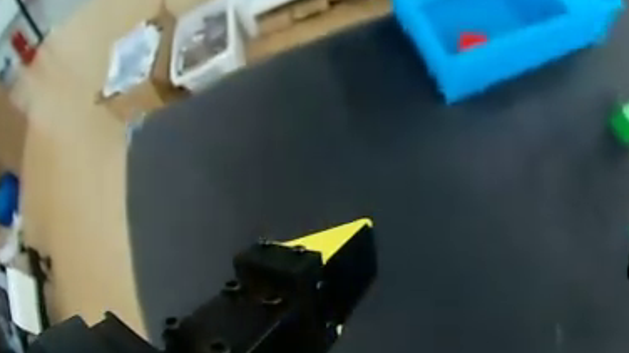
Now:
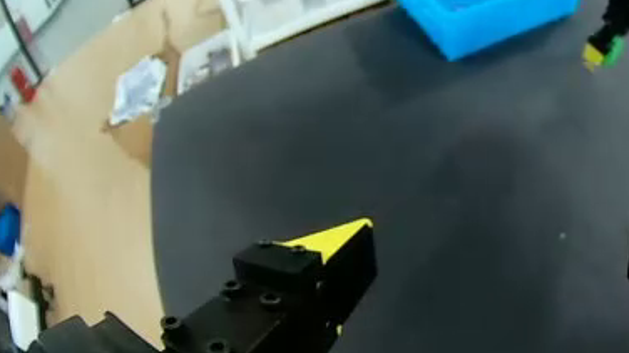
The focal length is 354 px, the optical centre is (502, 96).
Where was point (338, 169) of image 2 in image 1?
hidden
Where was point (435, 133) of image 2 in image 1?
[427, 202]
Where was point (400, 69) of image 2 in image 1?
[390, 109]
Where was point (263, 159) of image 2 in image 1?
[236, 216]
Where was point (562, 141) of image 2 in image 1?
[573, 221]
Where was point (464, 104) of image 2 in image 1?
[462, 165]
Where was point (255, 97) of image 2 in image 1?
[226, 132]
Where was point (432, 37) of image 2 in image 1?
[430, 68]
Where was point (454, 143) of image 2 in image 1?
[448, 217]
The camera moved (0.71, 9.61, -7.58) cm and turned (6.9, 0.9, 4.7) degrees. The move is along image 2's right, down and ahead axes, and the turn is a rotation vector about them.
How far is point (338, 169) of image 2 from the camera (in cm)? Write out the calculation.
Same point in image 1: hidden, so can't triangulate
Depth ≈ 31.7 cm
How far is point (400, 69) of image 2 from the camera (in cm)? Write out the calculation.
Same point in image 1: (390, 109)
Lens distortion: small
With the camera's turn undone = (390, 109) rotated by (-6.9, -0.9, -4.7) degrees = (386, 162)
Parallax in y = 162 - 69 = 93 px
Pixels from centre = 162 - 96 = 66 px
Depth = (focal length * move down - pixels from centre * move ahead) / parallax = (354 * 9.61 - 66 * (-7.58)) / 93 = (3401.94 - (-500.28)) / 93 = 3902.22 / 93 = 42.0 cm
